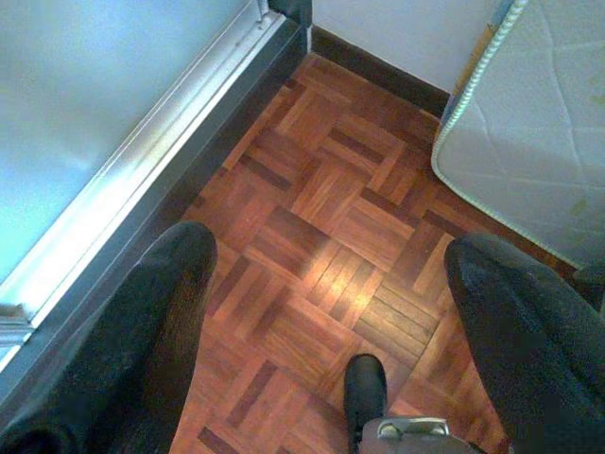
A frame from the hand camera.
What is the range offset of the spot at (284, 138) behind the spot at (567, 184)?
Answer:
269 mm
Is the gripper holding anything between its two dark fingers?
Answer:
No, the gap between them is empty.
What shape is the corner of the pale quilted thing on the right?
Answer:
Its corner is rounded.
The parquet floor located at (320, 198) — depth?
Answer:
729 mm
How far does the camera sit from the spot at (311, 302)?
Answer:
679 mm
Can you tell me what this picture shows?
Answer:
It looks down past two dark gripper fingers at a reddish-brown wooden floor, with a metal-framed frosted panel on the left and the rounded corner of a pale quilted item, possibly a mattress, on the right.
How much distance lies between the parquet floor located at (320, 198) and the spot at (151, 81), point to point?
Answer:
344 mm
